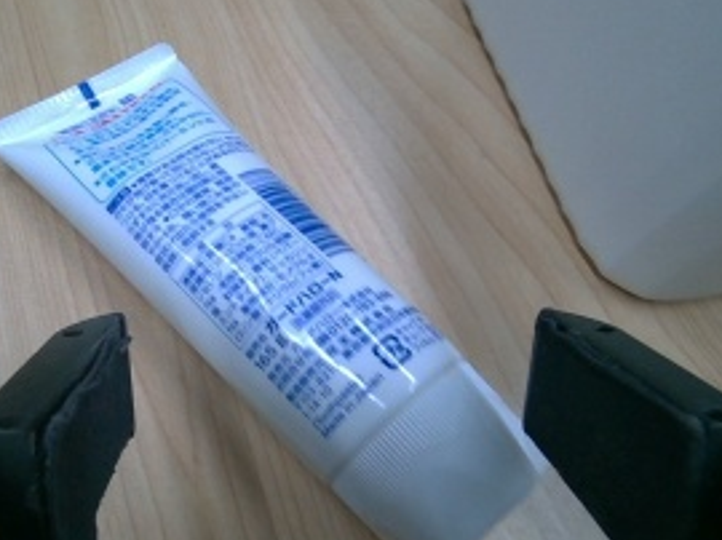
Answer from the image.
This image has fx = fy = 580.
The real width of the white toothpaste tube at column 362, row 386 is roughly 3.9 centimetres.
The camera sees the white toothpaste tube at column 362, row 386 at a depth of 10.8 centimetres.
